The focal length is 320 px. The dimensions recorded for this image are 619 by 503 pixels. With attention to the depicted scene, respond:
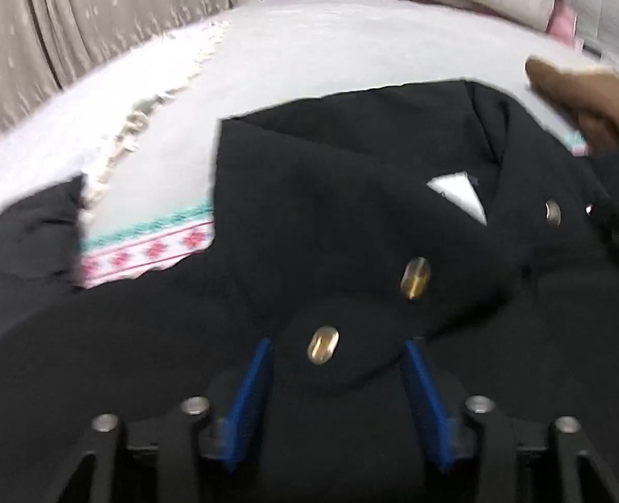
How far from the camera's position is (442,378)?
3.13 inches

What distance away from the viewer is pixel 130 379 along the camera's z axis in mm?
111

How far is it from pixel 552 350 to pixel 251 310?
12.8 cm

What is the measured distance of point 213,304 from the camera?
4.97 inches

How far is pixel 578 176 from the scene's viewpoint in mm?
140

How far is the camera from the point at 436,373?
82 millimetres

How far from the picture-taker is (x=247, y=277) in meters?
0.13

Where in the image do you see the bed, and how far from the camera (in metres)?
(348, 49), 0.421 metres

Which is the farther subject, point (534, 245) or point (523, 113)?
point (523, 113)

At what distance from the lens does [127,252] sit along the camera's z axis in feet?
0.65

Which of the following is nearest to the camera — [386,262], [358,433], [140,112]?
[358,433]

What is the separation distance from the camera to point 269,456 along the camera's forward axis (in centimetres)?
8.6

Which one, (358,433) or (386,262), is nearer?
(358,433)

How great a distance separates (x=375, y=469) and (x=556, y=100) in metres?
0.39

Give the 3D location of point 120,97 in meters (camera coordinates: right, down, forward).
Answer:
(-0.329, -0.267, 0.427)

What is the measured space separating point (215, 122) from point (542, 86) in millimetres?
367

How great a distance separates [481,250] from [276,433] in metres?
0.10

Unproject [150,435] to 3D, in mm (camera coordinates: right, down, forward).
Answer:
(-42, 45, 63)
